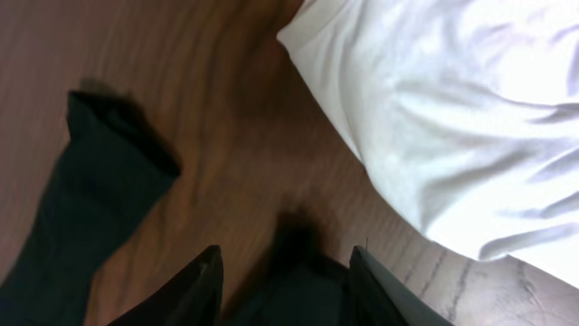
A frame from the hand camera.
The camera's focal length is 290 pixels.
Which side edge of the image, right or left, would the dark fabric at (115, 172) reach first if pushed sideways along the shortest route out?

left

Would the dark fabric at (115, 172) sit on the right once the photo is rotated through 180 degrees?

yes

